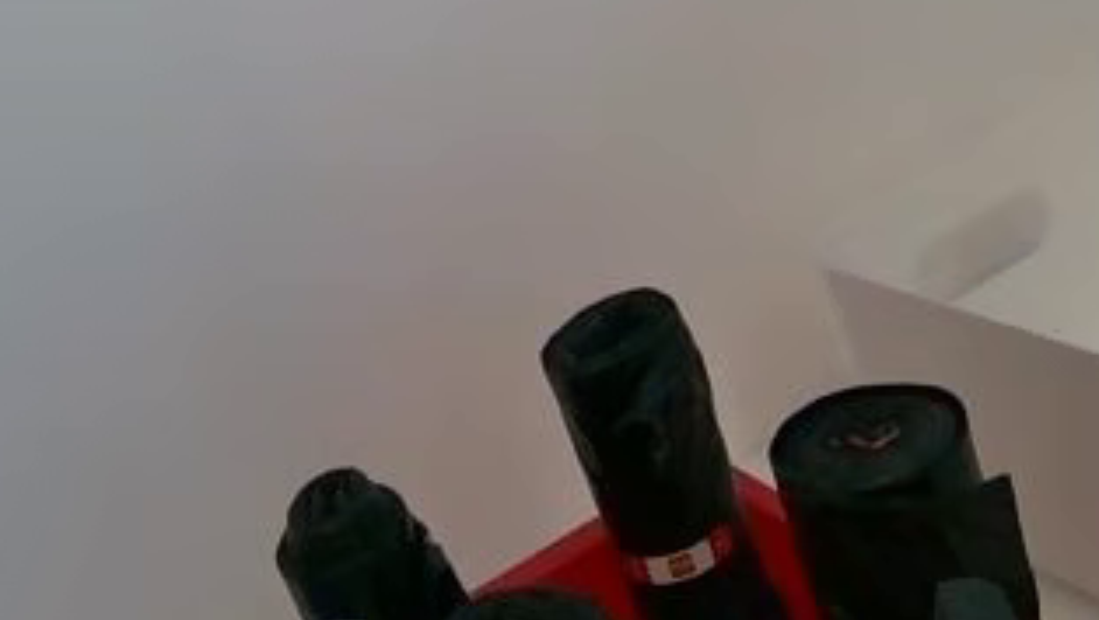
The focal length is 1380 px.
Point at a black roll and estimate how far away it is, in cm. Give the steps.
Position in the image: (628, 373)
Edge pixels: (625, 551), (736, 508)
Size in pixels = √((736 − 625)² + (551 − 508)²) = 119 px
Physical size ≈ 3.6 cm
Distance = focal length × physical size ÷ size in pixels = 1380 × 3.6 ÷ 119 = 41.7 cm
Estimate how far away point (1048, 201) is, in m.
0.602
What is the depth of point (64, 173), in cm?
46.8
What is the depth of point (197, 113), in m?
0.487
